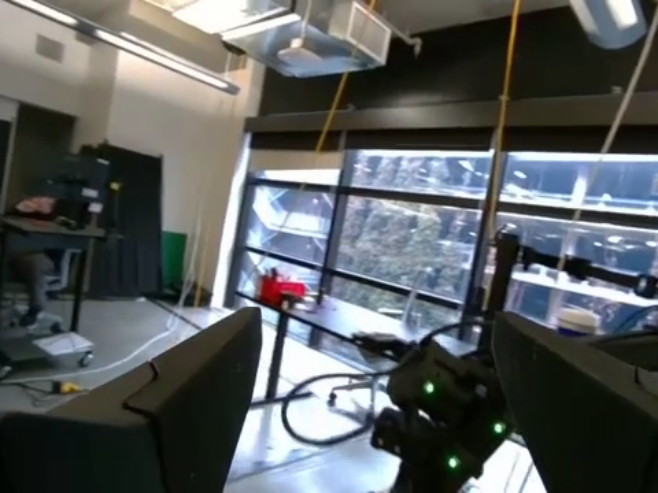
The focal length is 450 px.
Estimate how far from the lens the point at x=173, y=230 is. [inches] About 210 in.
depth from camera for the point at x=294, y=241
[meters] I'd say 4.82 m.
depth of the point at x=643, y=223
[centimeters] That's 276 cm.
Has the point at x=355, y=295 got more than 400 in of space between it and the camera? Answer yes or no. no
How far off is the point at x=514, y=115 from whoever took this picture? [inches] 125 in, roughly.
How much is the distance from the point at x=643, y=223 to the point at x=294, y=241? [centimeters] approx 314 cm
